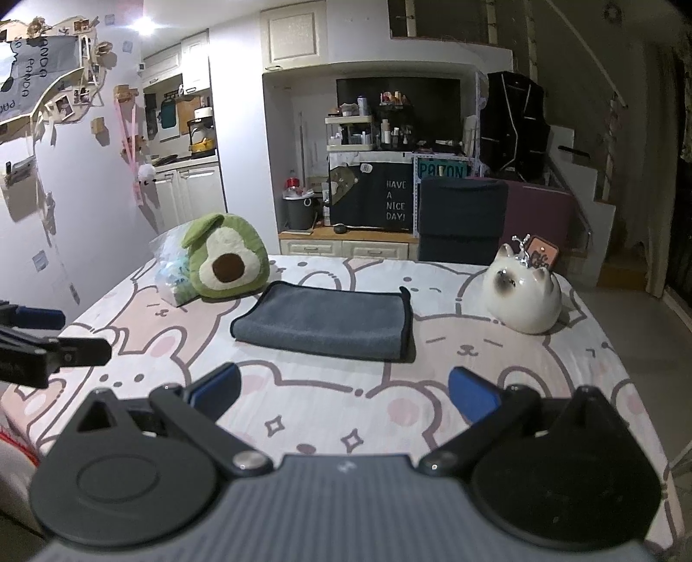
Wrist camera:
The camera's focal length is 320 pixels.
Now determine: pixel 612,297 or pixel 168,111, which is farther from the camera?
Pixel 168,111 is deeper.

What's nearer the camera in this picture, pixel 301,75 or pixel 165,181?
Pixel 301,75.

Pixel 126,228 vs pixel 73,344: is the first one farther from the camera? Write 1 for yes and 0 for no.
1

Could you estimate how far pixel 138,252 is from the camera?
About 1.15 m.

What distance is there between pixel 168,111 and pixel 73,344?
3.40 m

